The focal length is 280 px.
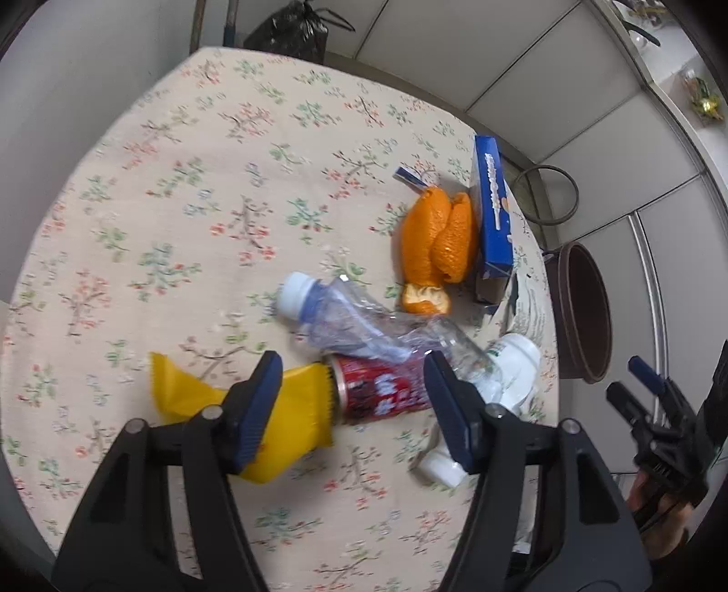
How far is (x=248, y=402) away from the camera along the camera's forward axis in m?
0.08

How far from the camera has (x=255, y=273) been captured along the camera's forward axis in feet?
0.64

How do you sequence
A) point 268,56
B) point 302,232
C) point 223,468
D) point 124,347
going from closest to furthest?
point 223,468, point 124,347, point 302,232, point 268,56

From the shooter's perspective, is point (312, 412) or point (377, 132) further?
point (377, 132)

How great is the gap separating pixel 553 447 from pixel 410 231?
0.648 ft

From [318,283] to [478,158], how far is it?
0.646ft

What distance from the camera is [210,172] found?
0.20 m

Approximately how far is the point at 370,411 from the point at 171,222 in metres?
0.19

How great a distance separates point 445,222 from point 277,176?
14.6cm

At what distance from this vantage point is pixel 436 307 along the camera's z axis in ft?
0.70

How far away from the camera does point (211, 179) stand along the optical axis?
0.20 meters

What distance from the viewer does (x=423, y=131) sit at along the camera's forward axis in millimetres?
321

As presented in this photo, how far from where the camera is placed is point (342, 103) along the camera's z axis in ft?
0.90

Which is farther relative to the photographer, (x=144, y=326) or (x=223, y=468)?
(x=144, y=326)

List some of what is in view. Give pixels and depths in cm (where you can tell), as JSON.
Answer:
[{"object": "red can", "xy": [382, 394], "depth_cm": 15.4}, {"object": "crushed clear bottle", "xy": [351, 319]}, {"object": "yellow wrapper", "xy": [291, 419], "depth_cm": 14.4}]

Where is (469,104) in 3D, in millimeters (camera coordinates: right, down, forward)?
(376, -588, 701)

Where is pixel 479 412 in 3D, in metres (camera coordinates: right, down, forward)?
(0.039, 0.038, 0.073)

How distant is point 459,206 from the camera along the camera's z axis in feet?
0.73
